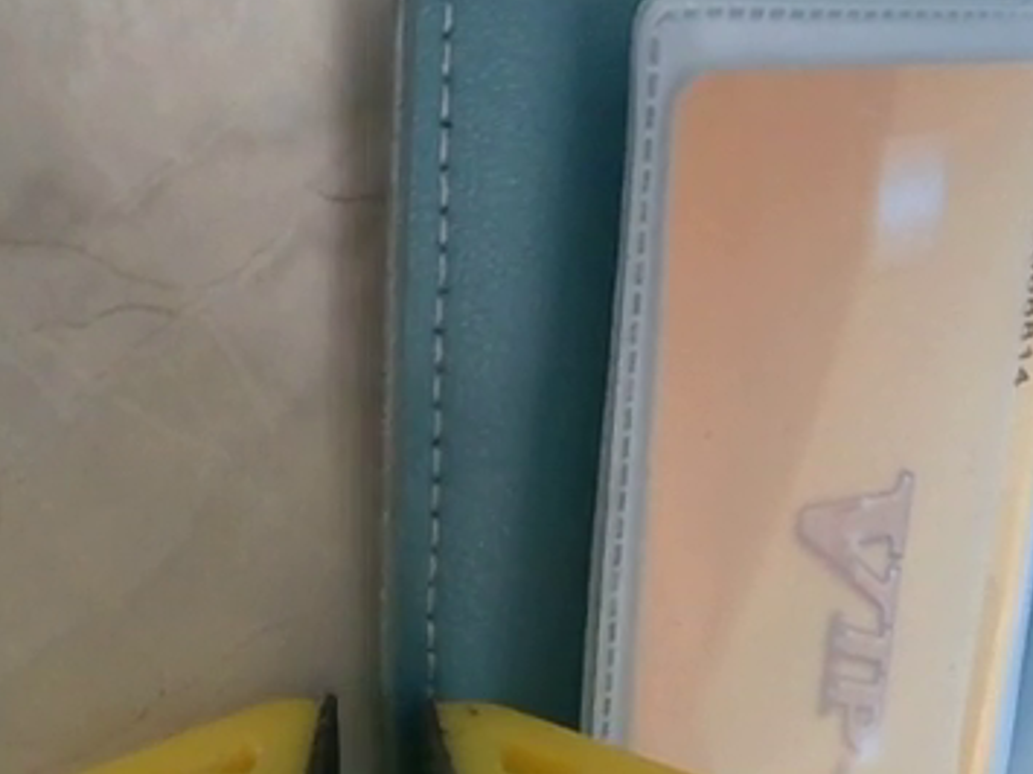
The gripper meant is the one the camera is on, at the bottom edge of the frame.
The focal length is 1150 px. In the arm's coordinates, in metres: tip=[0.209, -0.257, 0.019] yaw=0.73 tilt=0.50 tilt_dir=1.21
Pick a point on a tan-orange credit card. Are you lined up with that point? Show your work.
Tan-orange credit card: pixel (871, 237)
Going straight down, the gripper lands at: (379, 757)
Gap right in the image ≈ 0.039 m
Gap up in the image ≈ 0.042 m
Image right, in the arm's axes = (cos(yaw), sin(yaw)) = (cos(0.73), sin(0.73)) = (0.745, 0.667)
Image up, in the arm's axes = (-sin(yaw), cos(yaw)) = (-0.667, 0.745)
Move = gap right · image right + gap up · image up = 0.039 · (0.745, 0.667) + 0.042 · (-0.667, 0.745) = (0.001, 0.057) m
Goal = tip + move = (0.209, -0.257) + (0.001, 0.057) = (0.210, -0.200) m
Distance to move = √(0.001² + 0.057²) = 0.057 m
Lined up (within 0.02 m)? 0.057 ≥ 0.02, so no
